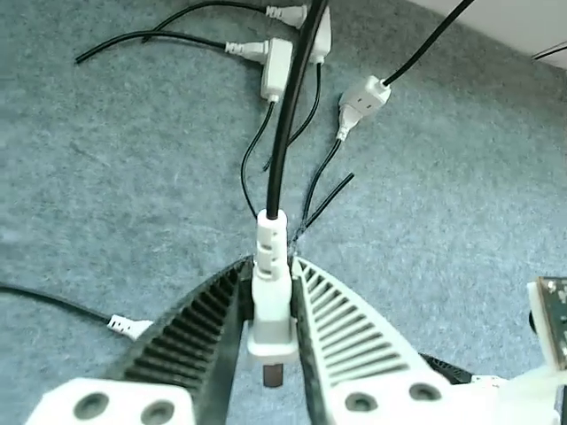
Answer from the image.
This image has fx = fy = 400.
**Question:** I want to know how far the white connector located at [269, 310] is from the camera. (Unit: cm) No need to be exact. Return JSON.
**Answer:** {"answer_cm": 12}

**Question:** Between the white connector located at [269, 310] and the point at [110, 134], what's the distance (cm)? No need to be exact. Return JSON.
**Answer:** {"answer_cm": 25}

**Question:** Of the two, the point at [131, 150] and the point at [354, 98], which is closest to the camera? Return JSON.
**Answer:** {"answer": "point at [131, 150]"}

